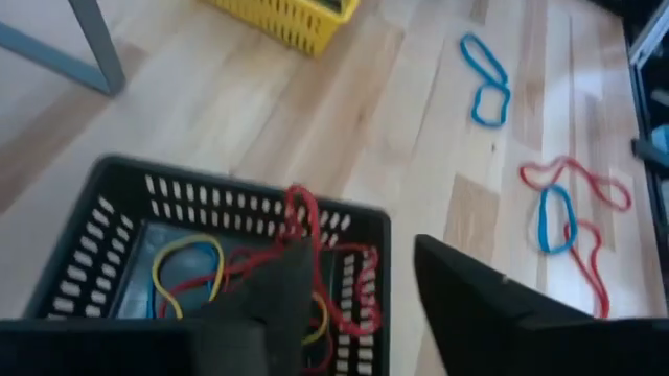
Does the end effector need a leftward or rightward shift to align with the yellow bin near (300, 21)? Answer: Left
up/down in my cam frame to face the yellow bin near (300, 21) Answer: Up
The yellow bin near (300, 21) — depth in millimeters? No need to be exact. Answer: 270 mm
